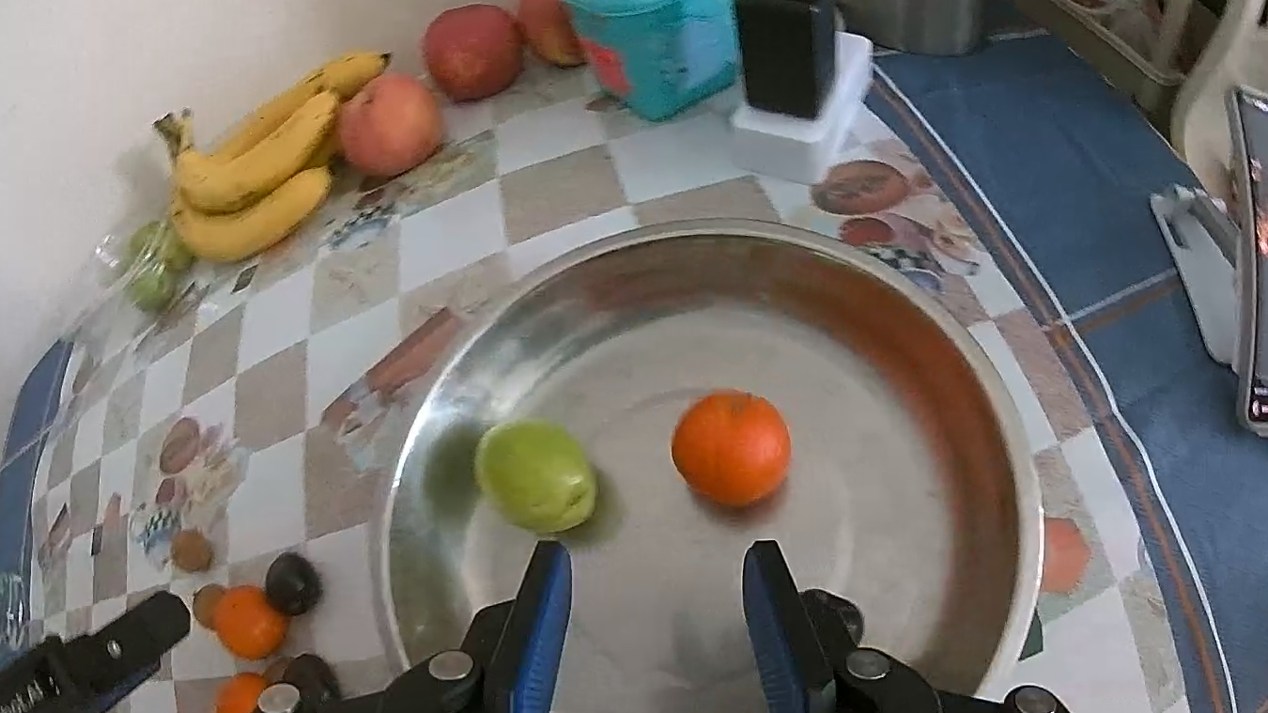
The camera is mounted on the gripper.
<question>Imagine someone sliding the round metal pan located at <890, 348> over to the teal container located at <656, 28>. Right or left, in the image?</question>
<answer>Left.</answer>
<question>Looking at the gripper camera image, is the orange fruit located at <731, 448> narrower than 2 cm? (yes/no)</question>
<answer>No.</answer>
<question>Starting from the orange fruit located at <731, 448>, which way in the image do you go to reach the teal container located at <656, 28>: up or down?</question>
<answer>Up.</answer>
<question>From the camera's view, does the orange fruit located at <731, 448> sit to the right or to the left of the green fruit located at <535, 474>?</question>
<answer>Right.</answer>
<question>Which way does the round metal pan located at <890, 348> have to go in the picture to reach the green fruit located at <535, 474>? Up or down?</question>
<answer>Down.</answer>
